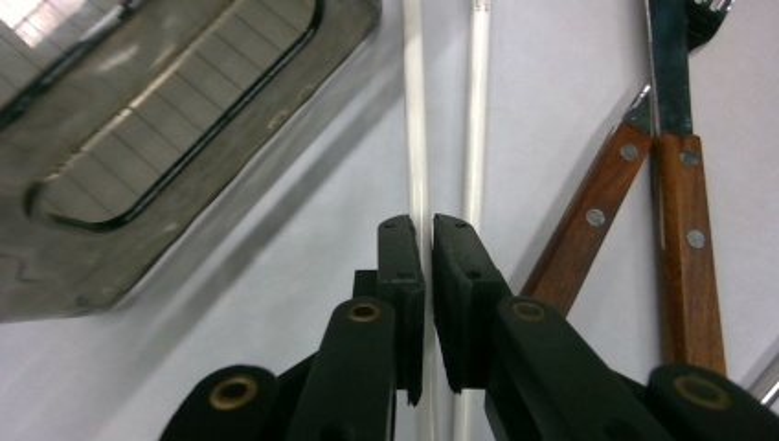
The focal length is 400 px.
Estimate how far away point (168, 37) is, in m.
0.08
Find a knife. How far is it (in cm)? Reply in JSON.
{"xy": [686, 256], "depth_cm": 13.0}
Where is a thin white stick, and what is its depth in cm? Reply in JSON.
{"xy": [482, 26], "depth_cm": 15.3}
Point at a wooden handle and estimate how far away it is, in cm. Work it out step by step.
Location: (561, 271)
Opposite edges: (568, 206), (609, 226)
Size in pixels = sqrt((609 - 568)**2 + (226 - 206)**2) = 46 px
Physical size ~ 1.5 cm
Distance from the camera = focal length * physical size / size in pixels = 400 * 1.5 / 46 = 13.0 cm
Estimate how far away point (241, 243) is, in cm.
13.7
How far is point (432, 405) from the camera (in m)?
0.11
